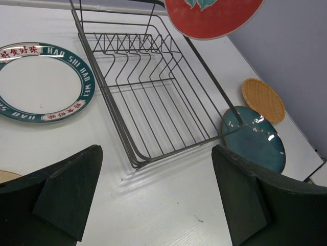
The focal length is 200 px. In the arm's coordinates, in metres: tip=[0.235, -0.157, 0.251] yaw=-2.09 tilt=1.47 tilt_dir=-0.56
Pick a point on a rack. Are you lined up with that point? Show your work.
Rack: pixel (154, 92)
Where the gripper would land if it went straight down: (108, 208)
Gap right in the picture ≈ 0.072 m
Gap up in the picture ≈ 0.279 m
Picture right, in the arm's axes = (cos(yaw), sin(yaw)) = (cos(-2.09), sin(-2.09)) = (-0.496, -0.868)
Picture up, in the arm's axes = (-sin(yaw), cos(yaw)) = (0.868, -0.496)
Move = gap right * picture right + gap up * picture up = 0.072 * (-0.496, -0.868) + 0.279 * (0.868, -0.496) = (0.206, -0.201) m
Goal = tip + move = (0.235, -0.157) + (0.206, -0.201) = (0.441, -0.358) m
Length of the move = sqrt(0.206^2 + (-0.201)^2) = 0.288 m
Lined up (within 0.02 m)? 0.288 >= 0.02, so no
